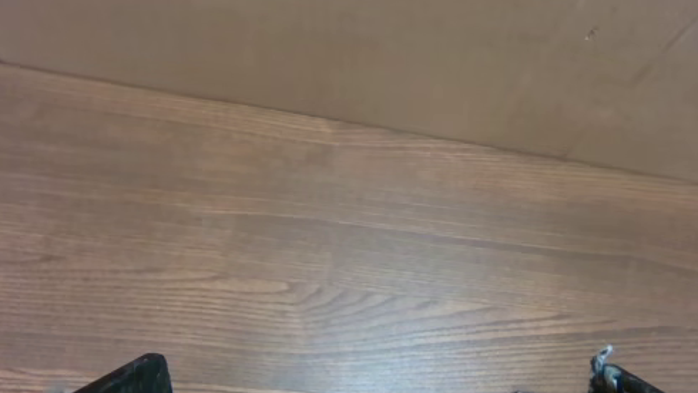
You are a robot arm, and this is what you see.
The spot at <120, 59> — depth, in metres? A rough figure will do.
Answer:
around 0.63m
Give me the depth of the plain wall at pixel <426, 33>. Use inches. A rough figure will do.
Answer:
around 21in
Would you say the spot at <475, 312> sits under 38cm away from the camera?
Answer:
no
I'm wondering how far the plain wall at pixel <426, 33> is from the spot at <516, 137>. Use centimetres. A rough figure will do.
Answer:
around 24cm
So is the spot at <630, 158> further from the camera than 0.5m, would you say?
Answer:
yes
